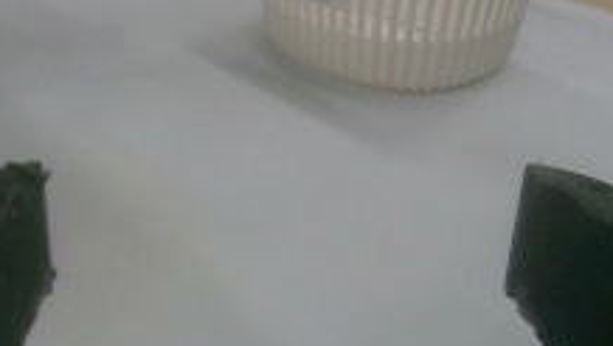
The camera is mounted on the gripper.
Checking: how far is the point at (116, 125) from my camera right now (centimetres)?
29.2 centimetres.
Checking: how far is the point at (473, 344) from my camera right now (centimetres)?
20.4 centimetres.
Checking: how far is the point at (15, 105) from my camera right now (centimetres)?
30.1 centimetres.
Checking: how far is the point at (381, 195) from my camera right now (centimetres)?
26.0 centimetres.
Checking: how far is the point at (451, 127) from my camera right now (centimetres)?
30.2 centimetres.
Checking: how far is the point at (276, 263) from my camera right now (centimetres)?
22.7 centimetres.
